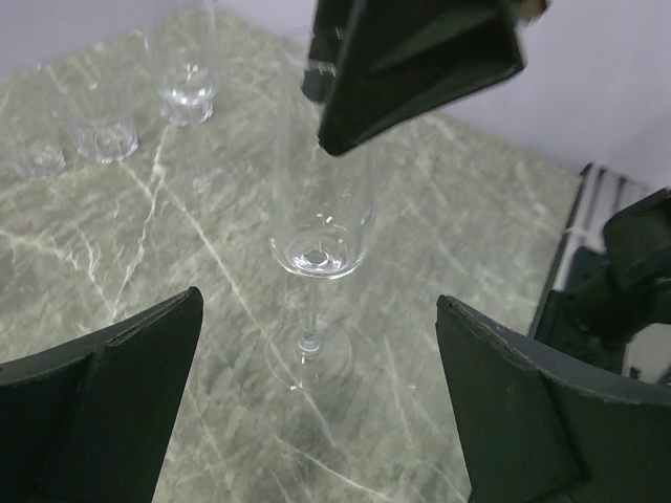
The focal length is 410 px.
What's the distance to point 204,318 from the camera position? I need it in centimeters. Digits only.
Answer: 36.5
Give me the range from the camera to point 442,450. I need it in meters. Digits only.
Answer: 0.326
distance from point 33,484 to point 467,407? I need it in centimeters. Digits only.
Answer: 10.0
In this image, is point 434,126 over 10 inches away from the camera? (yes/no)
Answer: Yes
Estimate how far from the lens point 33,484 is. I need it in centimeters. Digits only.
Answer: 7.1
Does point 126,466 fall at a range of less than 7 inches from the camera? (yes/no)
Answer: Yes
